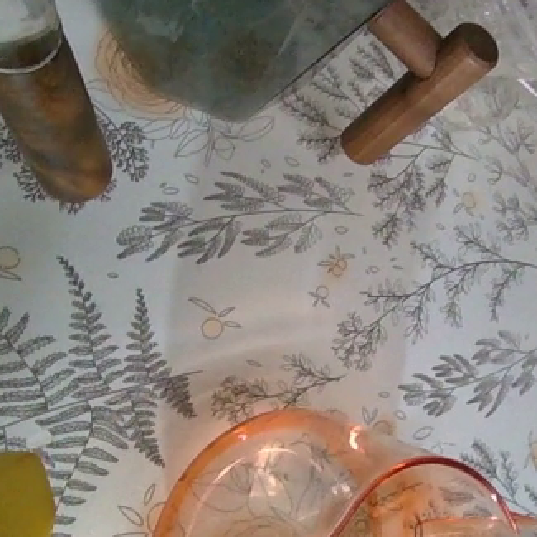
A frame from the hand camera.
Tell me the sideways offset of the wooden handle at <413, 99> relative to the end effector. Answer: Right: 2 cm
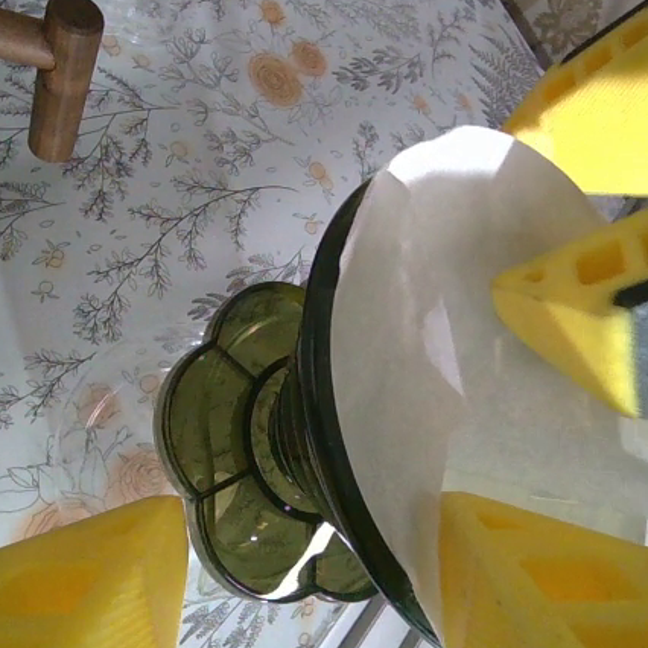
Tell me the sideways offset of the wooden handle at <60, 44> relative to the end effector. Answer: Left: 8 cm
